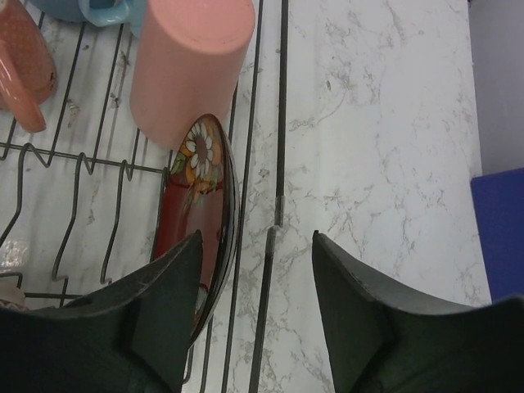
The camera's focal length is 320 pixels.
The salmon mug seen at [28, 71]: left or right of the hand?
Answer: left
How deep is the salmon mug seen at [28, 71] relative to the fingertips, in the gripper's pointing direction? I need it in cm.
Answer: 12.9
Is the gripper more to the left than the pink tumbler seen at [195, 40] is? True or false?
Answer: false
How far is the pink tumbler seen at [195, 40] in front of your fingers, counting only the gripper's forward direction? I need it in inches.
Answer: 3.7
